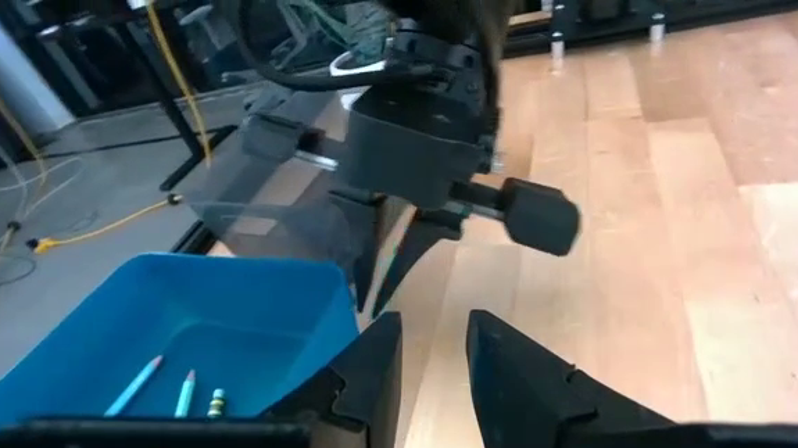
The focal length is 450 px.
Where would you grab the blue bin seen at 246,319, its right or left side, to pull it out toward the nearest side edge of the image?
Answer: left
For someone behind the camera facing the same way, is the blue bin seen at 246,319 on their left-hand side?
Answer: yes
